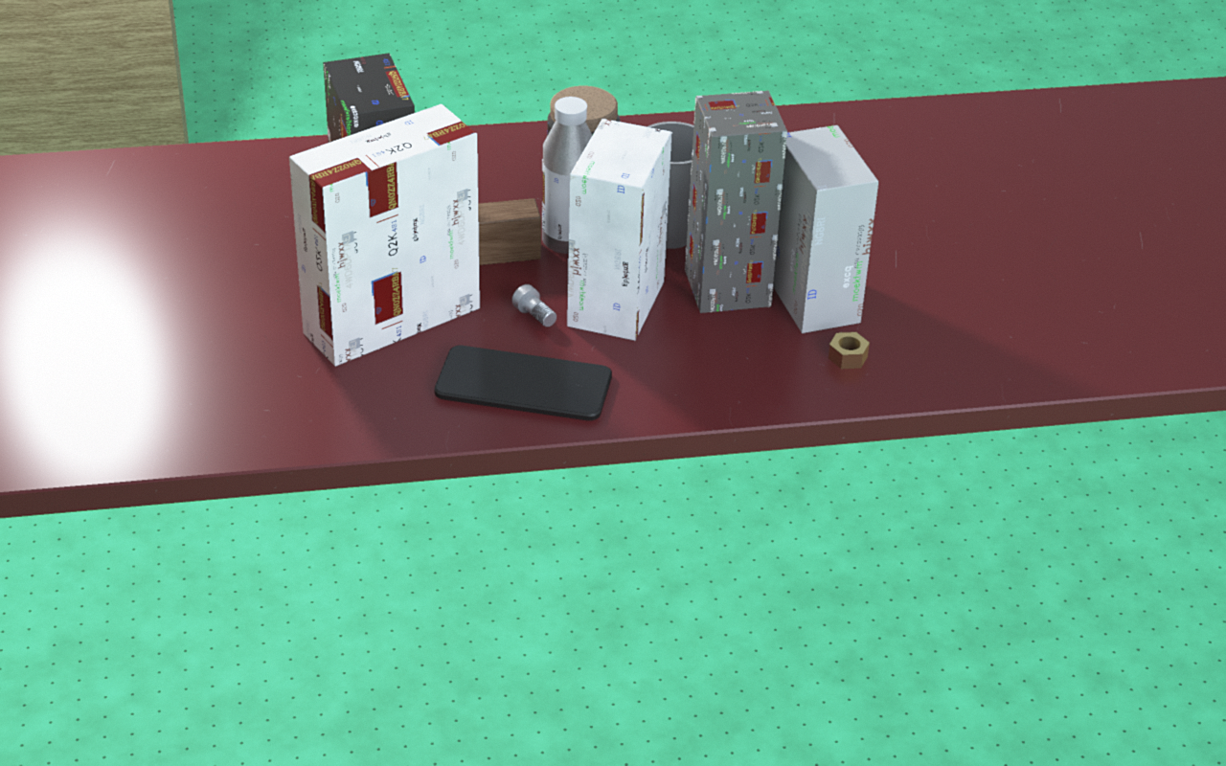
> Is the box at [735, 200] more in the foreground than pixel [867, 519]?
yes
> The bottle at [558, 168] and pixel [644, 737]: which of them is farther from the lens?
pixel [644, 737]
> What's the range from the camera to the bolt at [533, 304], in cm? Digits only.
201
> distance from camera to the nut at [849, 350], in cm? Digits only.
198
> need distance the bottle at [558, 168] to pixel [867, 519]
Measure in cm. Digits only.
117
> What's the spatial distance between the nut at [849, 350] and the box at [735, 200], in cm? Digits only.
17
